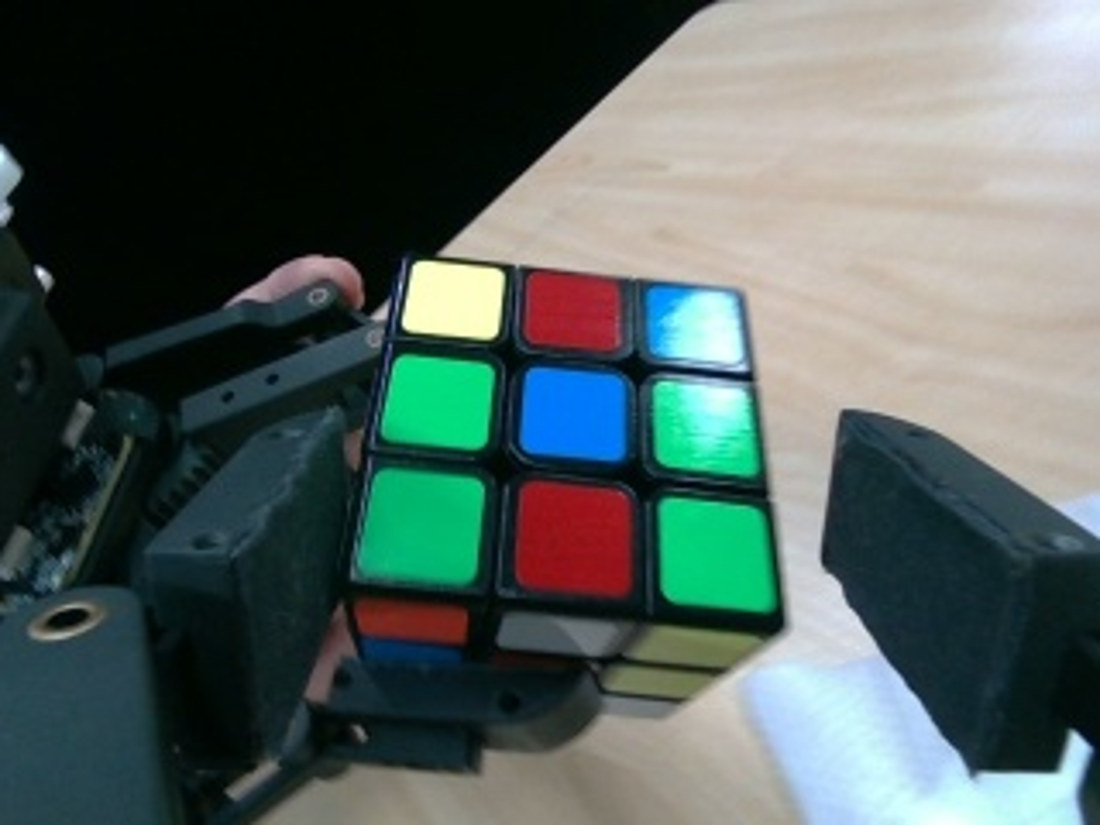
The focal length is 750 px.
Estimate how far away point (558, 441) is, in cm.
10.6
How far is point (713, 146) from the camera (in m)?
0.438
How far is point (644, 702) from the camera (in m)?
0.121
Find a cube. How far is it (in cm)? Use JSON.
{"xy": [575, 414], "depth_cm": 10.8}
